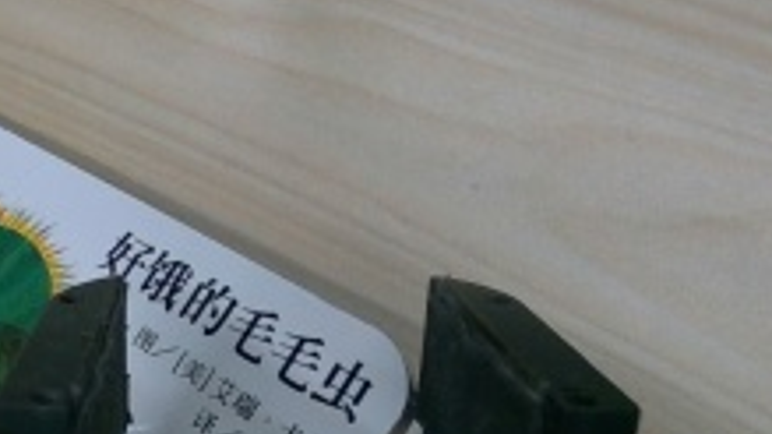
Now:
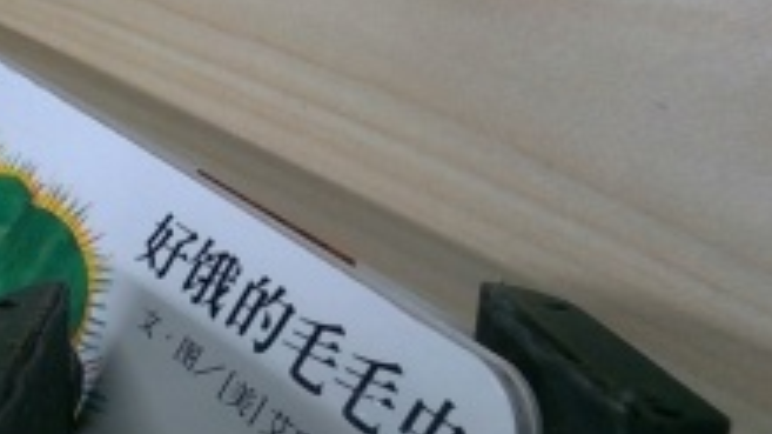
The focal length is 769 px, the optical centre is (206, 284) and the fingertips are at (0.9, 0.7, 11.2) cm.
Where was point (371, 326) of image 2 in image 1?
[300, 312]
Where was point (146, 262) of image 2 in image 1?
[107, 270]
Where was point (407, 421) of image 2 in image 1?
[328, 378]
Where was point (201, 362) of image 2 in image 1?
[157, 346]
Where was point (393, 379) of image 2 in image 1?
[317, 349]
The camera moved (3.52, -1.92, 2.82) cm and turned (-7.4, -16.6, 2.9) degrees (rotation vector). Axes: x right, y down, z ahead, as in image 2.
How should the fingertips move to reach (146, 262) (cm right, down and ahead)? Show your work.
In image 1: (107, 270)
Lens distortion: small
Without the rotation = (107, 270) rotated by (7.4, 16.6, -2.9) degrees = (329, 168)
Disparity in x = 329 - 146 = 183 px
Pixels from centre = 329 - 206 = 123 px
Depth = (focal length * move right - pixels from centre * move ahead) / disparity = (769 * 3.52 - 123 * 2.82) / 183 = (2706.88 - 346.86) / 183 = 2360.02 / 183 = 12.9 cm
Right of the camera = (x - centre x) * depth / focal length = (146 - 206) * 12.9 / 769 = -1.0 cm
Down from the camera = (y - centre y) * depth / focal length = (262 - 284) * 12.9 / 769 = -0.4 cm
Offset = (right, down, depth) - fingertips = (-1.0, -0.4, 12.9) - (0.9, 0.7, 11.2) = (-1.9, -1.1, 1.7) cm
Is that point where the fingertips would close? no
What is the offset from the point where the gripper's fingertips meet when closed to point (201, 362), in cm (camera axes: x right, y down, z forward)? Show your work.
In image 1: (157, 346)
Lens distortion: small
Without the rotation = (157, 346) rotated by (7.4, 16.6, -2.9) degrees = (384, 243)
Disparity in x = 384 - 201 = 183 px
Pixels from centre = 384 - 206 = 178 px
Depth = (focal length * move right - pixels from centre * move ahead) / disparity = (769 * 3.52 - 178 * 2.82) / 183 = (2706.88 - 501.96) / 183 = 2204.92 / 183 = 12.0 cm
Right of the camera = (x - centre x) * depth / focal length = (201 - 206) * 12.0 / 769 = -0.1 cm
Down from the camera = (y - centre y) * depth / focal length = (362 - 284) * 12.0 / 769 = 1.2 cm
Offset = (right, down, depth) - fingertips = (-0.1, 1.2, 12.0) - (0.9, 0.7, 11.2) = (-1.0, 0.5, 0.8) cm
Is that point where the fingertips would close? maybe
